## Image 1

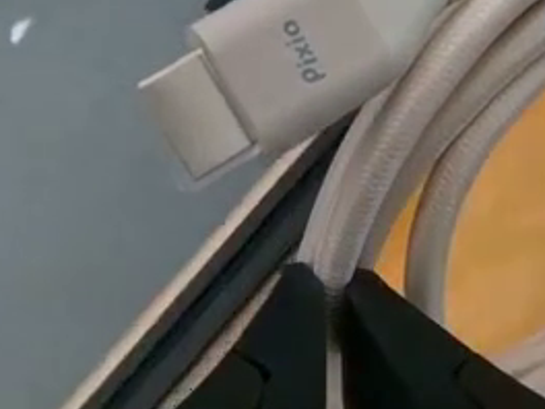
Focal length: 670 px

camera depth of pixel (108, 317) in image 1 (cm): 117.4
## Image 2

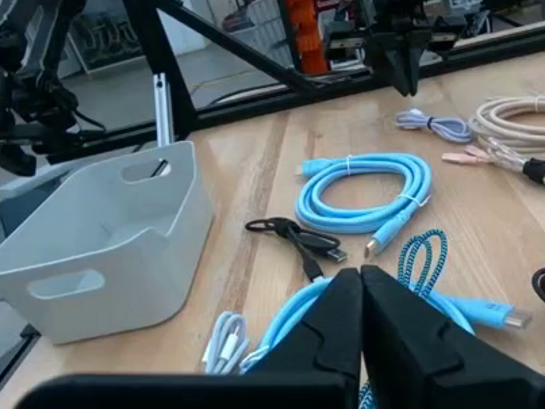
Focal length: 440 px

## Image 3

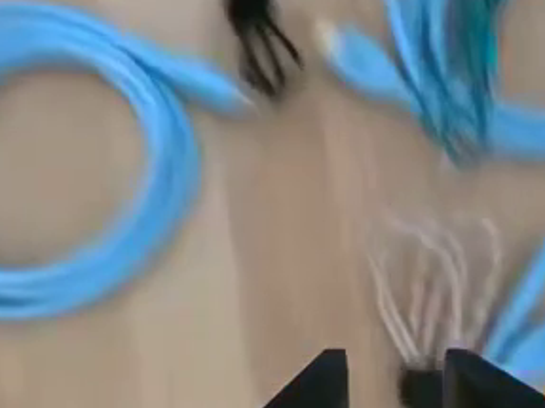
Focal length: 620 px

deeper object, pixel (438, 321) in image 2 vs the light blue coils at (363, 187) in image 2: light blue coils at (363, 187) in image 2
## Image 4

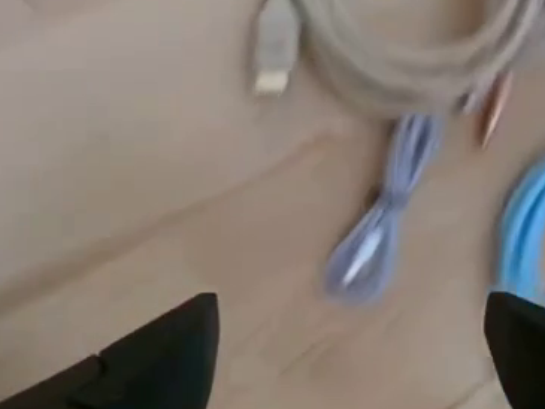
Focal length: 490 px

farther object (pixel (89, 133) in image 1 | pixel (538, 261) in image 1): pixel (89, 133) in image 1
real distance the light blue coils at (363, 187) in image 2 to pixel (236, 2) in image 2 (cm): 566.2
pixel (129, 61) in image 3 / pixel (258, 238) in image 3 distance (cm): 9.1
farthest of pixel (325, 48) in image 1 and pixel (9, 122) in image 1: pixel (9, 122) in image 1
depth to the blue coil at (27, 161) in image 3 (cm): 28.0
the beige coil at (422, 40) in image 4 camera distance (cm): 24.7
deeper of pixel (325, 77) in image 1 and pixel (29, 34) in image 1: pixel (29, 34) in image 1
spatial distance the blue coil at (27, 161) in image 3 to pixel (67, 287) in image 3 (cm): 6.2
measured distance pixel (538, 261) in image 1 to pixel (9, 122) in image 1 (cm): 124.4
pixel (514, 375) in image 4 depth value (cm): 9.1
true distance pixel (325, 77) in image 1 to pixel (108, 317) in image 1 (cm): 114.6
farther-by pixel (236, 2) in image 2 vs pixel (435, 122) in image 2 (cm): 500.3
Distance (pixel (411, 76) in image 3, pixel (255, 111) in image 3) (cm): 7.1
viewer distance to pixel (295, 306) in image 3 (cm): 26.8
